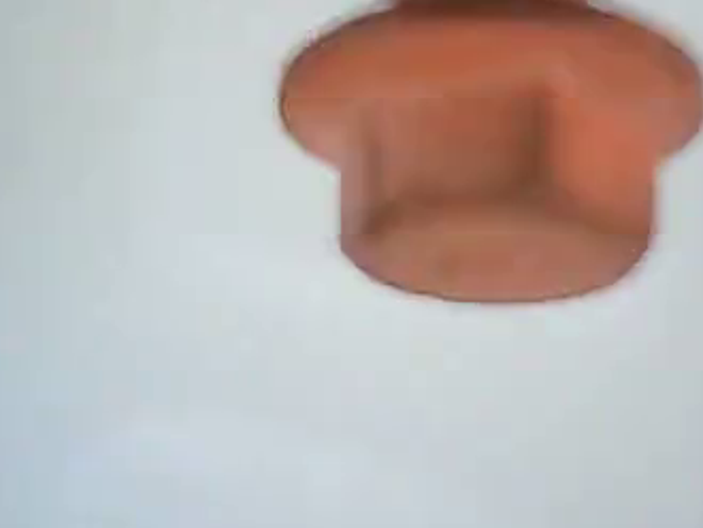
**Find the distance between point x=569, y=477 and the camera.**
~235 millimeters

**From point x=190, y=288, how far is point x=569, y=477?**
~97 millimeters

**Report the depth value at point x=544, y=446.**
~232 millimeters

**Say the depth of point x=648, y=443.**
~235 millimeters

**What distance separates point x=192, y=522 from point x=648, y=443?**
~104 millimeters

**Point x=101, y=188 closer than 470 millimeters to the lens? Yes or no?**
Yes

